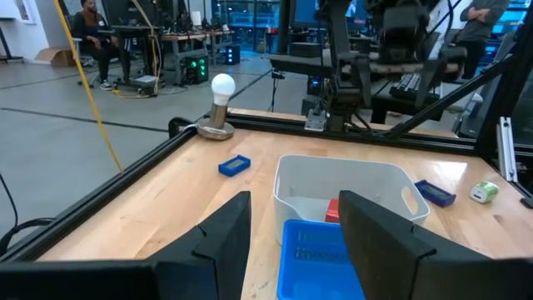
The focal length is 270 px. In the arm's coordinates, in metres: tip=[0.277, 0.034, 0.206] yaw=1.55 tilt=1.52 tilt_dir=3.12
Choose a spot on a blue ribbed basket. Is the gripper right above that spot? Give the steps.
Blue ribbed basket: at (317, 271)
Spot straight below the gripper: below the image
Gap right in the image: about 0.060 m
Gap up in the image: about 0.156 m
Image right, in the arm's axes = (cos(yaw), sin(yaw)) = (cos(1.55), sin(1.55)) = (0.021, 1.000)
Image up, in the arm's axes = (-sin(yaw), cos(yaw)) = (-1.000, 0.021)
Move = gap right * image right + gap up * image up = 0.060 * (0.021, 1.000) + 0.156 * (-1.000, 0.021) = (-0.155, 0.063) m
New position = tip + move = (0.277, 0.034) + (-0.155, 0.063) = (0.122, 0.097) m
Distance to move = sqrt((-0.155)^2 + 0.063^2) = 0.167 m
Lined up (within 0.02 m)? 0.167 >= 0.02, so no
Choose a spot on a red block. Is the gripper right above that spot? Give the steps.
Red block: at (331, 215)
Spot straight below the gripper: below the image
Gap right in the image: about 0.091 m
Gap up in the image: about 0.235 m
Image right, in the arm's axes = (cos(yaw), sin(yaw)) = (cos(1.55), sin(1.55)) = (0.021, 1.000)
Image up, in the arm's axes = (-sin(yaw), cos(yaw)) = (-1.000, 0.021)
Move = gap right * image right + gap up * image up = 0.091 * (0.021, 1.000) + 0.235 * (-1.000, 0.021) = (-0.233, 0.096) m
New position = tip + move = (0.277, 0.034) + (-0.233, 0.096) = (0.044, 0.130) m
Distance to move = sqrt((-0.233)^2 + 0.096^2) = 0.252 m
Lined up (within 0.02 m)? 0.252 >= 0.02, so no
